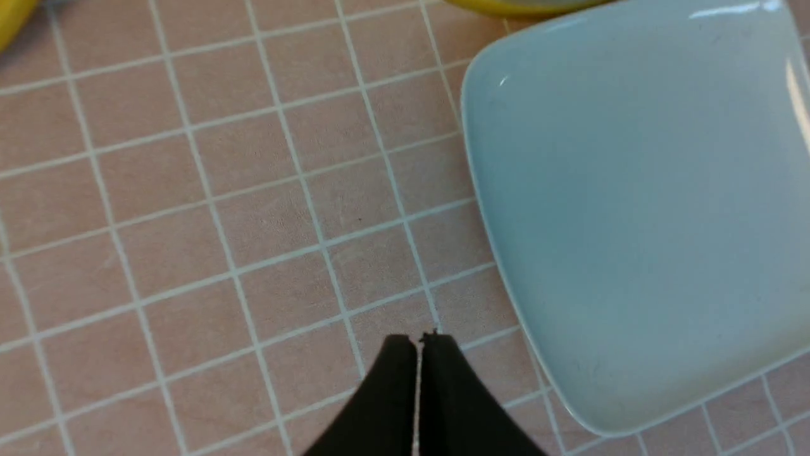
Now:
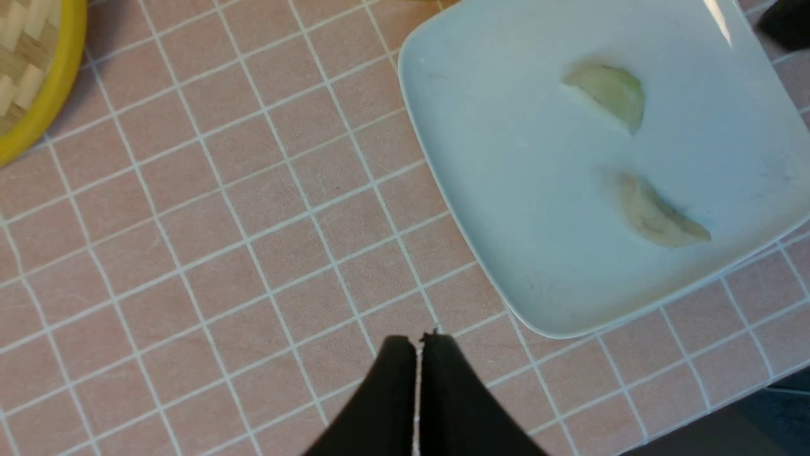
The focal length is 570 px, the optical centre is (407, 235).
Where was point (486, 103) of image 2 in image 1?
[546, 144]
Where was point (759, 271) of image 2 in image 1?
[795, 368]
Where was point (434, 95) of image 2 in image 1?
[492, 125]
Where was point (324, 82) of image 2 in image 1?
[359, 87]
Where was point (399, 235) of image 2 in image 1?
[429, 286]
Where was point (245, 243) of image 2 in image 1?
[232, 276]
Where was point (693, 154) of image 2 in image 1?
[748, 236]
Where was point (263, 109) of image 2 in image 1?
[278, 106]
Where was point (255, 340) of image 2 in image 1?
[230, 406]
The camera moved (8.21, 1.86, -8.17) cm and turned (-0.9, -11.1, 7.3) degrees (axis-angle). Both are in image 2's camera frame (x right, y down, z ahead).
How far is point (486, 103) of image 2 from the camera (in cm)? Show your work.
In image 1: (546, 144)
Lens distortion: small
Corrected for the turn = (546, 144) rotated by (0.9, 11.1, -7.3) degrees = (656, 103)
Shift in x = 656 − 486 = 170 px
Pixels from centre = 656 − 407 = 249 px
Depth = (focal length × move right − pixels from centre × move ahead) ÷ shift = (570 × 8.21 − 249 × (-8.17)) ÷ 170 = (4679.7 − (-2034.33)) ÷ 170 = 6714.03 ÷ 170 = 39.5 cm
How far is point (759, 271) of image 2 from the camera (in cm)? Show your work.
In image 1: (795, 368)
Lens distortion: small
Corrected for the turn = (795, 368) rotated by (0.9, 11.1, -7.3) degrees = (999, 315)
Shift in x = 999 − 759 = 240 px
Pixels from centre = 999 − 407 = 592 px
Depth = (focal length × move right − pixels from centre × move ahead) ÷ shift = (570 × 8.21 − 592 × (-8.17)) ÷ 240 = (4679.7 − (-4836.64)) ÷ 240 = 9516.34 ÷ 240 = 39.7 cm
